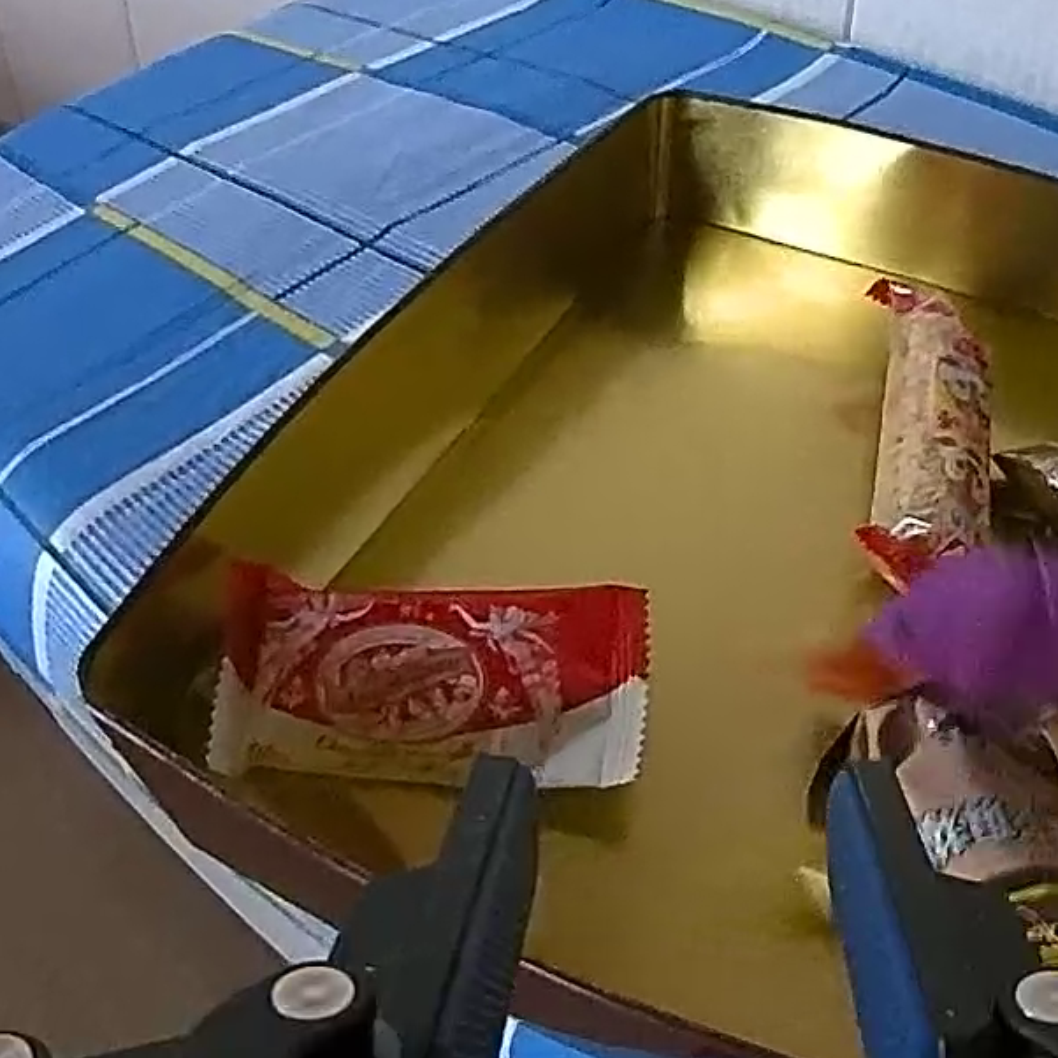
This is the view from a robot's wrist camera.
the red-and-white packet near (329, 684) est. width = 0.039 m.
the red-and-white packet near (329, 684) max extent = 0.089 m.
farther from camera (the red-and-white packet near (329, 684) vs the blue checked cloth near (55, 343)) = The blue checked cloth.
